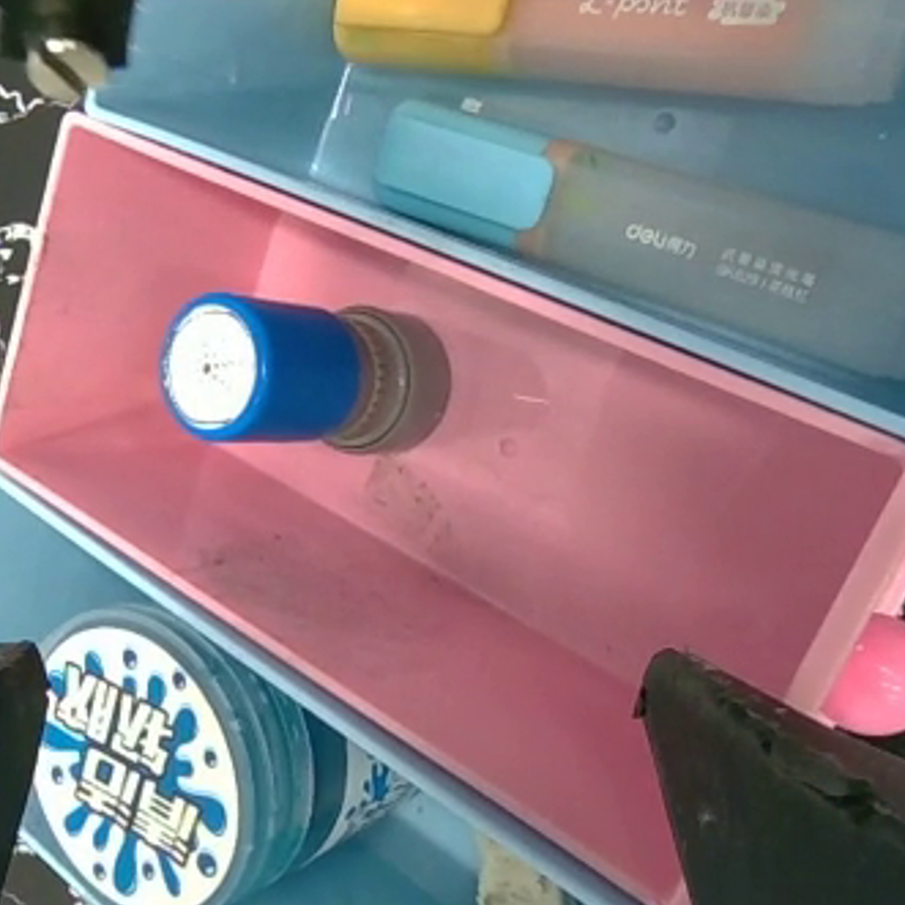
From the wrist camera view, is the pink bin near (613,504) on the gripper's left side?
no
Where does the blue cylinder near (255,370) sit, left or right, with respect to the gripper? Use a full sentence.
Horizontally, the blue cylinder near (255,370) is offset from the gripper to the left.
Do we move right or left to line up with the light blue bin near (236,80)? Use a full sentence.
Relative to my fingers, the light blue bin near (236,80) is on my left.
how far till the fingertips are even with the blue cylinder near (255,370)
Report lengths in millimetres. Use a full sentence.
To be level with the blue cylinder near (255,370), the gripper must still advance 68 millimetres.
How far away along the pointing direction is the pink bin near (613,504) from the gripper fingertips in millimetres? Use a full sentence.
In the gripper's forward direction, the gap from the tips to the pink bin near (613,504) measures 71 millimetres.
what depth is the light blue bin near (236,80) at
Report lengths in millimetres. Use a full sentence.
The light blue bin near (236,80) has a depth from the camera of 228 millimetres.
